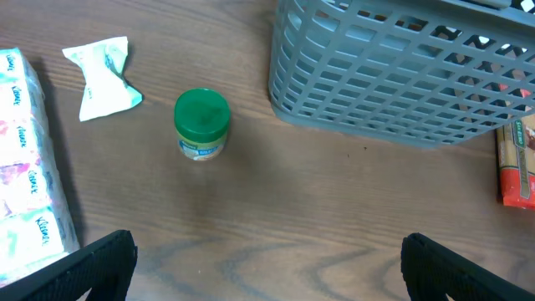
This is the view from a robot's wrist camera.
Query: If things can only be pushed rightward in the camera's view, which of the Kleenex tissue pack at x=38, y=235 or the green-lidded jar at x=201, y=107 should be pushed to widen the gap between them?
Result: The green-lidded jar
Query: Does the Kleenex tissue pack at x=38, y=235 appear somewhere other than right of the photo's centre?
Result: Yes
